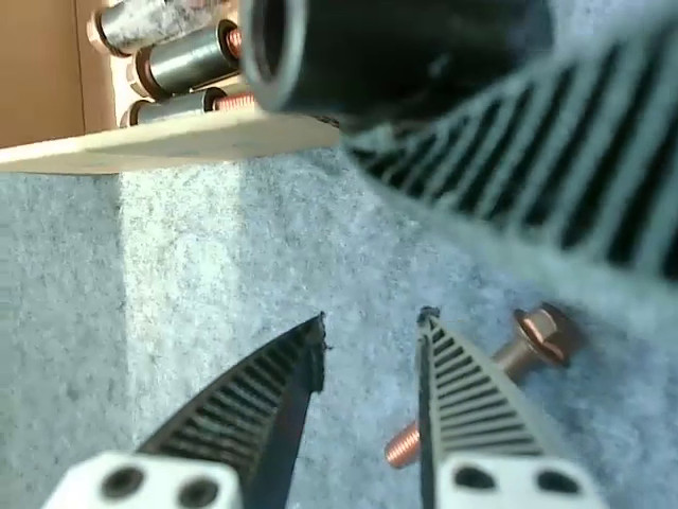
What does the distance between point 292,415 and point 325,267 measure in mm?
77

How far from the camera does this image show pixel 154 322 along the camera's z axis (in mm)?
218

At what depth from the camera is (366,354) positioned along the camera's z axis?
0.17 m

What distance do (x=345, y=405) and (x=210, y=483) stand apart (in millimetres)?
106

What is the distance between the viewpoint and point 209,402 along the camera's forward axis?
95 mm

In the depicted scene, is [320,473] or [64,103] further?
[64,103]

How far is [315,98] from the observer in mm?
49

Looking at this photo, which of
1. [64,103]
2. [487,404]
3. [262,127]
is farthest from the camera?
[64,103]

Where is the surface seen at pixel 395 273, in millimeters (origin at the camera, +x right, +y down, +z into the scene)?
(19, 6, 163)

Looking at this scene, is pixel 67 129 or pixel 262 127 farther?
pixel 67 129

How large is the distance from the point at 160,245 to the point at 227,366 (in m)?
0.06

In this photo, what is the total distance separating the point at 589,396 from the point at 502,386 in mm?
60

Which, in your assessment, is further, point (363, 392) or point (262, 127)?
point (363, 392)

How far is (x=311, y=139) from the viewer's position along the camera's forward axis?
15.3cm

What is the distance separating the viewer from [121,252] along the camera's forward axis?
22.6 centimetres

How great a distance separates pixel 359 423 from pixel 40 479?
212 millimetres

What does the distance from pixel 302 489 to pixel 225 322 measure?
0.237ft

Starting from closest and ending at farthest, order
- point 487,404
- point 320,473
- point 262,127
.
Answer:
point 487,404
point 262,127
point 320,473

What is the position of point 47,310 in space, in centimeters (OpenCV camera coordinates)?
(-15.5, 3.0, 25.5)

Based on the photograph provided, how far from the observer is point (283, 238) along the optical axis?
18.3cm

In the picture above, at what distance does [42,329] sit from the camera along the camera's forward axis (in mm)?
258

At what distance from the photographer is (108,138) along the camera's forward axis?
0.479 feet

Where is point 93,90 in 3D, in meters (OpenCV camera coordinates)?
(-0.114, -0.076, 0.224)
